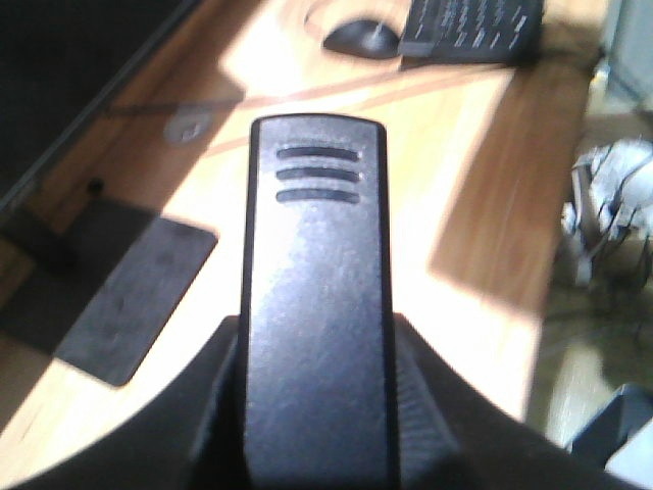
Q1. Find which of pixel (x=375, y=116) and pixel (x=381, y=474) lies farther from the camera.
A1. pixel (x=375, y=116)

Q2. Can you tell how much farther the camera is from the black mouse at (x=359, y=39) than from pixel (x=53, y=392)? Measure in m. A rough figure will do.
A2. 0.15

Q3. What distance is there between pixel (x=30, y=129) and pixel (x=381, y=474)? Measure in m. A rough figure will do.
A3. 0.39

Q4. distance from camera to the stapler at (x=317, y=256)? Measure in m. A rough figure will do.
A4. 0.10

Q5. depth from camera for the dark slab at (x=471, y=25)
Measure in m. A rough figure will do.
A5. 0.56

